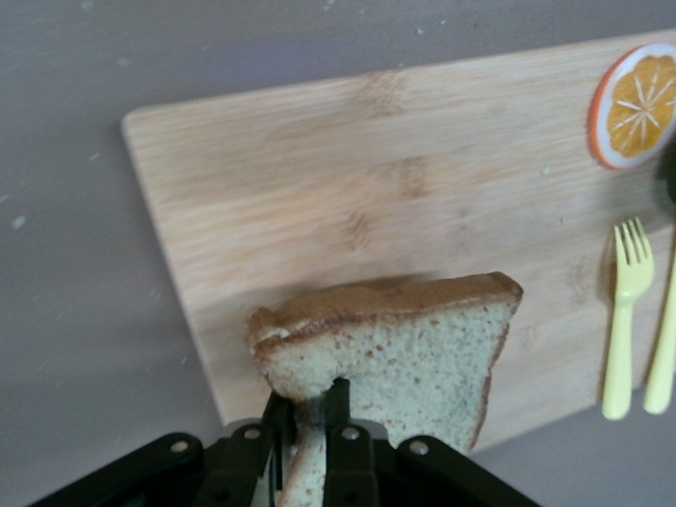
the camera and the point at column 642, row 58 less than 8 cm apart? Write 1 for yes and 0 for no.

0

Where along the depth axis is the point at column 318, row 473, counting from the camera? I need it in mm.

166 mm

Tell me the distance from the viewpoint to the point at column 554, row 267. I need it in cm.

22.7 cm

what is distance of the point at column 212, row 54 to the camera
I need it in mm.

154 mm

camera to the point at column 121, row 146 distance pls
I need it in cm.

15.7 cm

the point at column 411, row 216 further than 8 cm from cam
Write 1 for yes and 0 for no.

1

